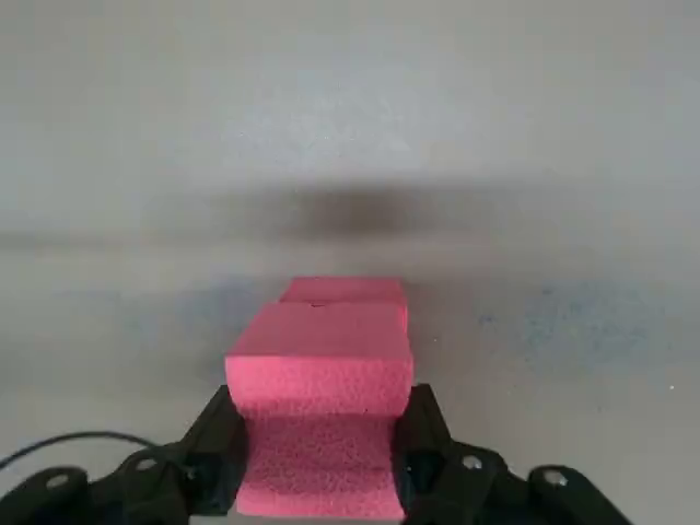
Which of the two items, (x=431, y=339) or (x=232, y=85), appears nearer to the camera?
(x=232, y=85)

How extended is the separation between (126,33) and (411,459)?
0.818 ft

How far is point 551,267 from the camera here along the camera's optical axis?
248mm

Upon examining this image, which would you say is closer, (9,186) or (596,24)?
(596,24)

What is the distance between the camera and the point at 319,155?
0.774ft

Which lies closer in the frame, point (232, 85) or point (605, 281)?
point (232, 85)

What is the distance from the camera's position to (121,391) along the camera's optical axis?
10.56 inches

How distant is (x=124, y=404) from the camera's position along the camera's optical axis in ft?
0.886

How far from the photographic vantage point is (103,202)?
24.3 cm

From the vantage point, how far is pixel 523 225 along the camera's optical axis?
0.243 m

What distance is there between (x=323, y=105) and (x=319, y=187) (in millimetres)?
44

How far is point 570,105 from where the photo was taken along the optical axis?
0.229 meters

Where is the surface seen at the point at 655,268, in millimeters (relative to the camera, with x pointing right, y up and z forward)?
(179, -1, 248)

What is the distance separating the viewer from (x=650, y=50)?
0.223m

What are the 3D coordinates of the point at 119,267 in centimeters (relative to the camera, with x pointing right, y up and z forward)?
(-13.9, 0.0, 25.1)

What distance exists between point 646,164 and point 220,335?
0.874 ft

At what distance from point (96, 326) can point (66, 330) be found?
20mm
